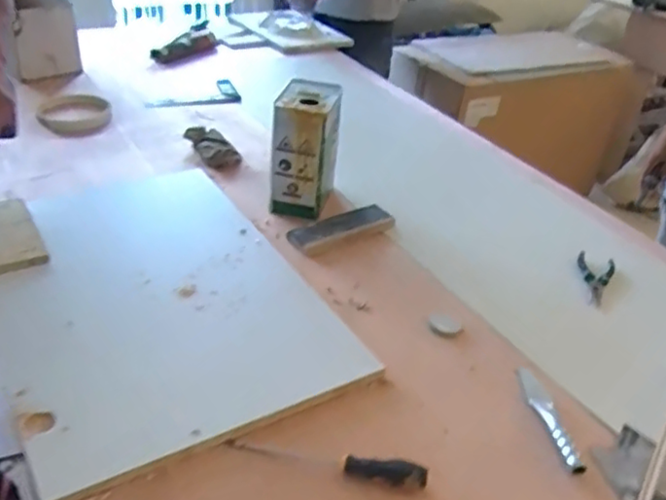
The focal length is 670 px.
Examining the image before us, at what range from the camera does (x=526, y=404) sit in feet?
3.108

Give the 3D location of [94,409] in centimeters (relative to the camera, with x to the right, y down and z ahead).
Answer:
(-36.4, 24.3, 102.3)

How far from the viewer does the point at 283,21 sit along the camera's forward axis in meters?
2.352

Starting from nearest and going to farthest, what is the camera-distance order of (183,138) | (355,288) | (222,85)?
(355,288) < (183,138) < (222,85)

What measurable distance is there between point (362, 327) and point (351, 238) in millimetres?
232

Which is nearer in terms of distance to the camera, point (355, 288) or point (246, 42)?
point (355, 288)

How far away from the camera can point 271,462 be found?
83.0 centimetres

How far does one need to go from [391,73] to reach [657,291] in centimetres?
159.0

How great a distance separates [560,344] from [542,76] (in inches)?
56.86

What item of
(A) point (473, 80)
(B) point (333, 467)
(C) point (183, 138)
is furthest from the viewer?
(A) point (473, 80)

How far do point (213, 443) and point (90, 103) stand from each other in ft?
3.584

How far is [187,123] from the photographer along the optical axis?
1601mm

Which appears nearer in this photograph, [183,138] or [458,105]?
[183,138]

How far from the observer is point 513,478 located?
2.758 feet

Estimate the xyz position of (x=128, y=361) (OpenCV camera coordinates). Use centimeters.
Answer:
(-32.1, 17.5, 105.3)

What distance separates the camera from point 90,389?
3.383 feet

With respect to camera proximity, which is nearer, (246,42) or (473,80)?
(246,42)

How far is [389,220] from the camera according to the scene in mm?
1326

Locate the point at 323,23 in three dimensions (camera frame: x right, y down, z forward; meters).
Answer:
(-0.033, -0.771, 2.285)

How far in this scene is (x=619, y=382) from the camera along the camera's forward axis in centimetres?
131.2

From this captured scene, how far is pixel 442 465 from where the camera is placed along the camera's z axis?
2.768 feet

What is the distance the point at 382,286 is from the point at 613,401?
1.757ft

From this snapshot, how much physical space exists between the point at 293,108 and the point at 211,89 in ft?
3.108
